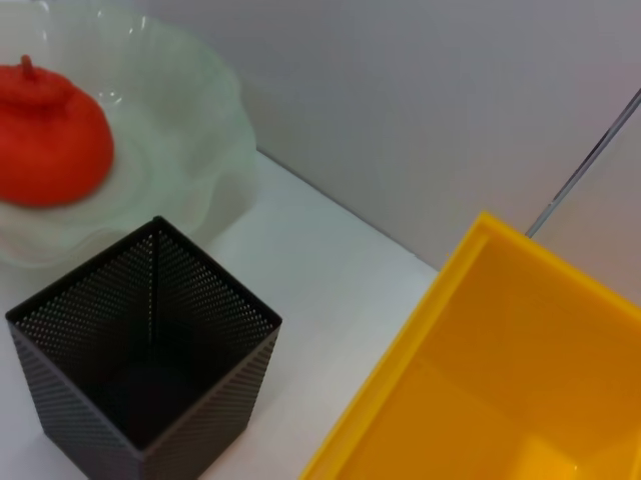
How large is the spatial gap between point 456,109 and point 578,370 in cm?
15.3

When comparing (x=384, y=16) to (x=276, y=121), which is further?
(x=276, y=121)

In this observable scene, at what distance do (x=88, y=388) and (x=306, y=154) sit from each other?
0.213 m

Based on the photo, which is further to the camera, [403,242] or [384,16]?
[403,242]

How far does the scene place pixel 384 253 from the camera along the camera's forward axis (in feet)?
1.391

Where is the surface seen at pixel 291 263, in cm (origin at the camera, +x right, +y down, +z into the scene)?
(-2.3, 1.5, 39.9)

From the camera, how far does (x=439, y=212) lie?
39.3 cm

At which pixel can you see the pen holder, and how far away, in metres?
[150,350], 0.331 metres

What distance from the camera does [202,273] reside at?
0.855 feet

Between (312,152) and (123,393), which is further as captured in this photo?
(312,152)

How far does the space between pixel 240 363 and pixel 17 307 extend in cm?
8.1

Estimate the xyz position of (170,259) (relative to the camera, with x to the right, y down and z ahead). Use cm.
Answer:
(-6.9, 0.8, 27.0)

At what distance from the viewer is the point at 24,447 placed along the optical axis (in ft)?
0.962

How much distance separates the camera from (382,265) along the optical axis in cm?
41.7

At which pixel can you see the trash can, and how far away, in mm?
(501, 370), 338 mm

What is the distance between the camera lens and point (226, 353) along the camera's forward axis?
0.942 feet

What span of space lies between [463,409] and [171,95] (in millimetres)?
282

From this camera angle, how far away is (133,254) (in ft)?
0.839

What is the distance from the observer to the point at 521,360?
32.6 centimetres
